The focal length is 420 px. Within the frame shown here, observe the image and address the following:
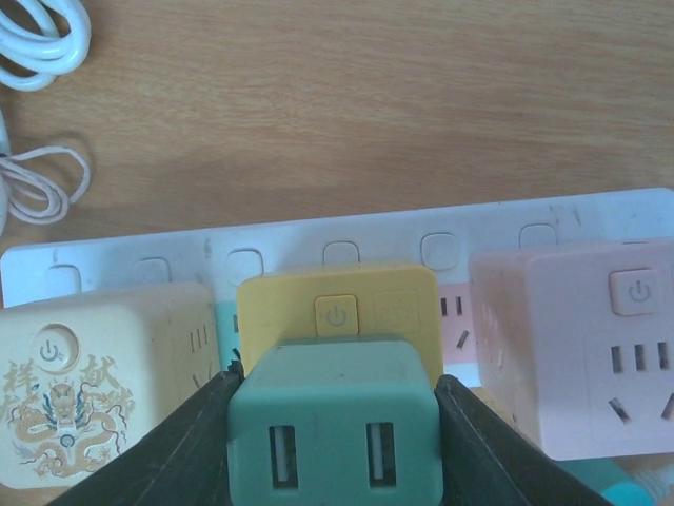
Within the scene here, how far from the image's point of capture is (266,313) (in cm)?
12.0

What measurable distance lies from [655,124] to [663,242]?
0.120 meters

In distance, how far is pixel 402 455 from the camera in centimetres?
7.5

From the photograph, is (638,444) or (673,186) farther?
(673,186)

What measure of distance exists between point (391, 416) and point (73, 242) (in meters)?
0.171

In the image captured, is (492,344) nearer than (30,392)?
No

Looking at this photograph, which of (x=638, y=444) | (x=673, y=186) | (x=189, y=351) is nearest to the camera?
(x=638, y=444)

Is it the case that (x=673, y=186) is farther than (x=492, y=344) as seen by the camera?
Yes

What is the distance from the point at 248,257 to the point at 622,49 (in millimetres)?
205

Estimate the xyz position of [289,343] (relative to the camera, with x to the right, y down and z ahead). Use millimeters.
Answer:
(-13, 27, 119)

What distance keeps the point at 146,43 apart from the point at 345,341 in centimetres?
19.1

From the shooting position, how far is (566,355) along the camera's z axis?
0.115 meters

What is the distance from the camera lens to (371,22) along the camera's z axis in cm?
20.5

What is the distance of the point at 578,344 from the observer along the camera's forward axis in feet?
0.377

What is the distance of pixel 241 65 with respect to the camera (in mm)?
209

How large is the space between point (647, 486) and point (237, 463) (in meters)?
0.211

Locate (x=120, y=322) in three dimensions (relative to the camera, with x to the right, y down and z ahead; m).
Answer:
(-0.063, 0.021, 0.121)

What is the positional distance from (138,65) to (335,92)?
0.103 m

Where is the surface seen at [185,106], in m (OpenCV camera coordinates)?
(-0.076, -0.073, 0.210)

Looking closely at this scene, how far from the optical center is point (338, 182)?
207 millimetres

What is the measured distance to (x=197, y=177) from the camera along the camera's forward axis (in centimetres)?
21.0

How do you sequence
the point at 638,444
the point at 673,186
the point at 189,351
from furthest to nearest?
the point at 673,186 > the point at 189,351 > the point at 638,444

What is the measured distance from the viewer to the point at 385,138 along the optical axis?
0.673 feet
